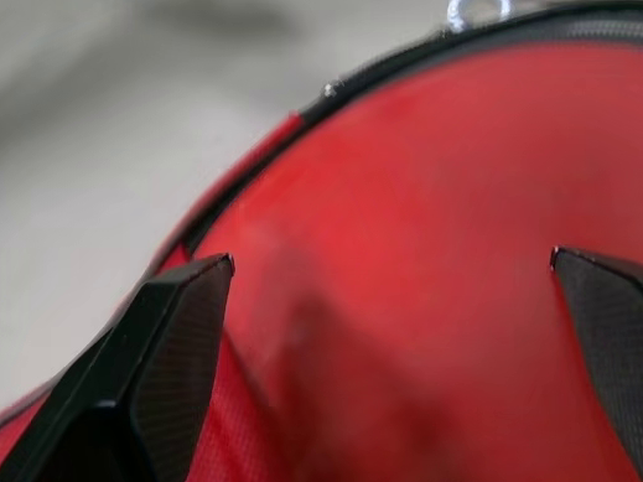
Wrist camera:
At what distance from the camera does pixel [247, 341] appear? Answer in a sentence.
From where the picture was taken, pixel [247, 341] is about 4.5 inches away.

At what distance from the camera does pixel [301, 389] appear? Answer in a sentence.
From where the picture was taken, pixel [301, 389] is about 4.1 inches away.

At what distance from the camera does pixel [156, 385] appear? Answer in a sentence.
From where the picture was taken, pixel [156, 385] is about 2.6 inches away.

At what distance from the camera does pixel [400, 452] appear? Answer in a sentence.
From where the picture was taken, pixel [400, 452] is about 3.5 inches away.

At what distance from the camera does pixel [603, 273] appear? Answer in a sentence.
From where the picture was taken, pixel [603, 273] is about 3.2 inches away.

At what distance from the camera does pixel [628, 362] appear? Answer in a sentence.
From where the picture was taken, pixel [628, 362] is about 2.9 inches away.

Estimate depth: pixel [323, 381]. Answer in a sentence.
The camera depth at pixel [323, 381] is 4.1 inches.

